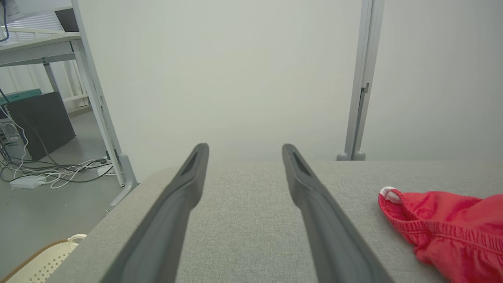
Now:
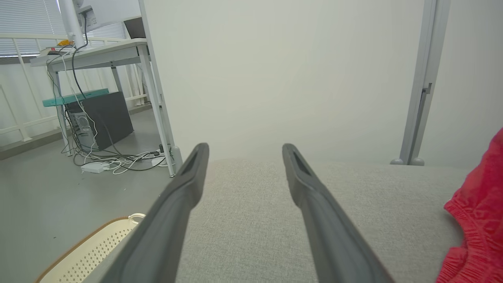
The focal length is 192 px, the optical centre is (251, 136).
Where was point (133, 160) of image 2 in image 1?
[75, 171]
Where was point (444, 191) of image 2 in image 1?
[379, 185]
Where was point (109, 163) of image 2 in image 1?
[45, 176]
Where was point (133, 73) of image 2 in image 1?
[73, 69]
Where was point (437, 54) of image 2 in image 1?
[373, 56]
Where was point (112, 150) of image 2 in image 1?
[48, 160]
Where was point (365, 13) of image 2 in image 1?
[310, 17]
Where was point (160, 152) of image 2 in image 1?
[107, 159]
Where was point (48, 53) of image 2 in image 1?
out of view
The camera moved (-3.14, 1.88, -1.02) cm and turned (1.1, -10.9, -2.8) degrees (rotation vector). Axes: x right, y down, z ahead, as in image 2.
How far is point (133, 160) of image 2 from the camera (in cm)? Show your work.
Match in image 1: (75, 171)
Lens distortion: too large to triangulate
Depth ≈ 133.4 cm
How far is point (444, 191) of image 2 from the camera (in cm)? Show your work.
Match in image 1: (379, 185)
Lens distortion: too large to triangulate
Depth ≈ 31.0 cm
